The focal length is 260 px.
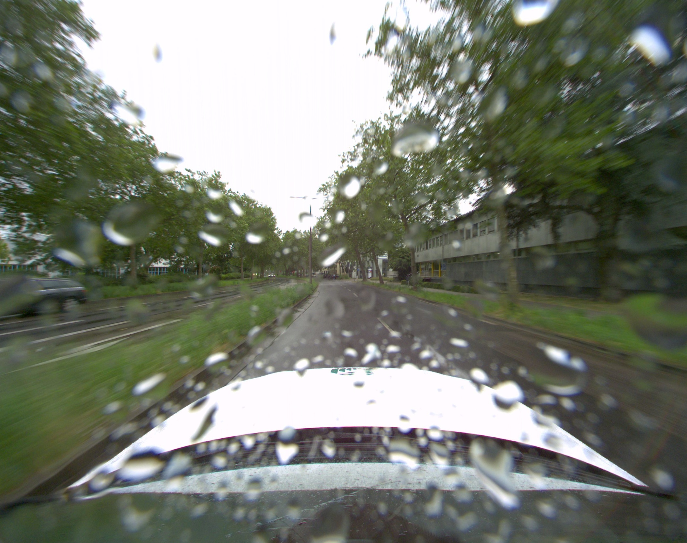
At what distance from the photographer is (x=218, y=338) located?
514 centimetres

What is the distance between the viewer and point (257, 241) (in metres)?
57.5

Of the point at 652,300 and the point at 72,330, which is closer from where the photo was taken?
the point at 72,330

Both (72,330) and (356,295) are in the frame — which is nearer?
(72,330)

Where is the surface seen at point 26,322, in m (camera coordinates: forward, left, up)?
(8.50, 10.63, -1.70)

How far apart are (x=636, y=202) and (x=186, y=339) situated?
1557 cm

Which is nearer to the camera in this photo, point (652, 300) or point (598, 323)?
point (598, 323)

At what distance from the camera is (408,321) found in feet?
27.6

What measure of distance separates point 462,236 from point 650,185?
73.2 feet

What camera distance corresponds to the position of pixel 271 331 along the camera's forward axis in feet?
26.0

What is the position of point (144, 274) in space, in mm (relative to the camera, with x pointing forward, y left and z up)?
(33994, 27017, -569)

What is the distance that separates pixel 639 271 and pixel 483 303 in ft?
33.7

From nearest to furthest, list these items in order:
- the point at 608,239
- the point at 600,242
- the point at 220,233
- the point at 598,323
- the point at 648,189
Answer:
the point at 598,323 < the point at 648,189 < the point at 600,242 < the point at 608,239 < the point at 220,233

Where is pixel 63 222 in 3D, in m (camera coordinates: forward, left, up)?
(19.77, 21.91, 3.57)

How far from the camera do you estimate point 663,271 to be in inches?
505

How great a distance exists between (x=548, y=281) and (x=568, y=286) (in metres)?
1.68

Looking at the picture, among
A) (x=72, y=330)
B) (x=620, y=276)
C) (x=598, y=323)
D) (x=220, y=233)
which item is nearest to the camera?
(x=598, y=323)

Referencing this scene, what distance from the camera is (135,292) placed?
1964 cm

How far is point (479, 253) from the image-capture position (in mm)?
28119

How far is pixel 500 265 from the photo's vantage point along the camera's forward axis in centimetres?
2546

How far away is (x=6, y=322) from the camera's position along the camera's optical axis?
845 centimetres

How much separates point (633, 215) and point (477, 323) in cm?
812

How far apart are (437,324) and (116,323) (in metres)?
10.1
